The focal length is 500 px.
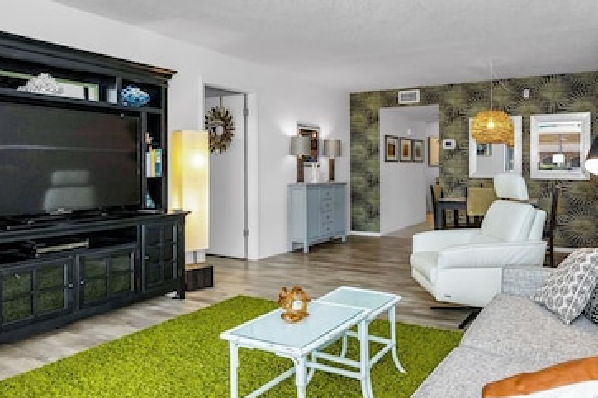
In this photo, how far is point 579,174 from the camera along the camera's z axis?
660 centimetres

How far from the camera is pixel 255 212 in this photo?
21.7 ft

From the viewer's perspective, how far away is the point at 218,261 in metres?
6.52

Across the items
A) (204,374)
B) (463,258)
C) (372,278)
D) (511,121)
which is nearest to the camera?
(204,374)

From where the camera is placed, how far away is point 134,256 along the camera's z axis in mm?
4230

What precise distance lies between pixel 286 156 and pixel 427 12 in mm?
3345

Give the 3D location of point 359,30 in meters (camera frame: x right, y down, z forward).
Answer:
(0.60, -1.60, 4.80)

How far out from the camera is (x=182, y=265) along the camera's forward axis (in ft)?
15.1

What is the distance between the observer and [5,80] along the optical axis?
12.8ft

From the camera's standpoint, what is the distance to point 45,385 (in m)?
2.77

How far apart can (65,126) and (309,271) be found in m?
2.86

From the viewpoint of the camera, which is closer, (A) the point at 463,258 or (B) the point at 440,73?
(A) the point at 463,258

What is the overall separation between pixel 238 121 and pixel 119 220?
2.90m

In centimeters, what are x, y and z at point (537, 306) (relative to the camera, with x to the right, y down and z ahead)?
(123, 55, 240)

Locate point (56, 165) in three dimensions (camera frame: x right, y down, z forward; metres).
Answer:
(-1.75, -0.24, 3.95)

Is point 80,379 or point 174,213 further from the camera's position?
point 174,213

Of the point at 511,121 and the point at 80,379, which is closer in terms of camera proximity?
the point at 80,379

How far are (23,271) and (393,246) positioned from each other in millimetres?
4992

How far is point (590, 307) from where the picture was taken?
7.03 ft

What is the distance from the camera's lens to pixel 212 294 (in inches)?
187

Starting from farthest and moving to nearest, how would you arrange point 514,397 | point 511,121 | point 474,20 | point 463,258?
point 511,121, point 474,20, point 463,258, point 514,397

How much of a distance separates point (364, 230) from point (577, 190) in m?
3.49

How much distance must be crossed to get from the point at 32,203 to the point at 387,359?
2714 millimetres
